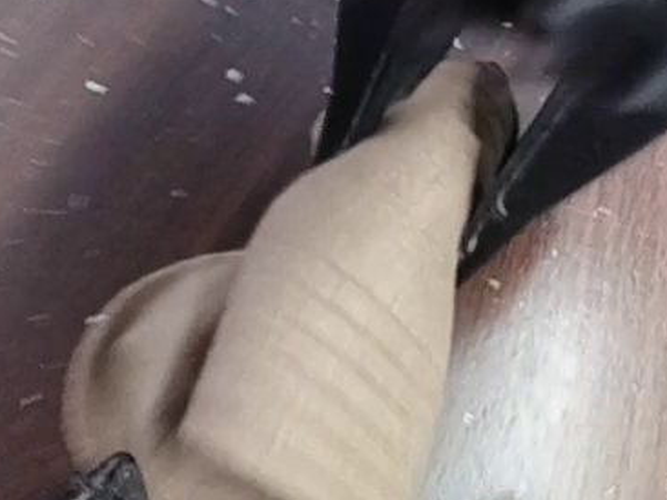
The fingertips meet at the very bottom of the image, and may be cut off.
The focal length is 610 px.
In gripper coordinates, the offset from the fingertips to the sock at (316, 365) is 1.4 cm to the left, 2.6 cm up and 0.5 cm forward.
